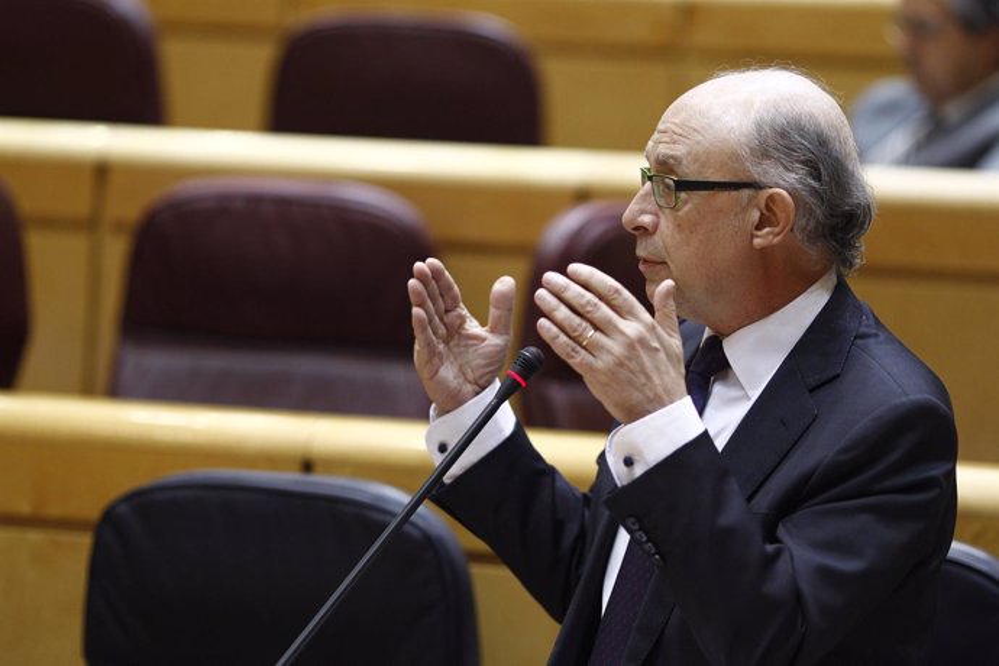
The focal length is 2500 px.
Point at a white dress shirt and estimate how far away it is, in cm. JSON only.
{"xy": [666, 422], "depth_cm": 211.4}
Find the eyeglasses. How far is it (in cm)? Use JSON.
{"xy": [679, 186], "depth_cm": 223.7}
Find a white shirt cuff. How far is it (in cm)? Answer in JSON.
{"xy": [461, 423], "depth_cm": 238.5}
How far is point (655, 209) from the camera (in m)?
2.275
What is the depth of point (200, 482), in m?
2.685
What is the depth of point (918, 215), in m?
3.500
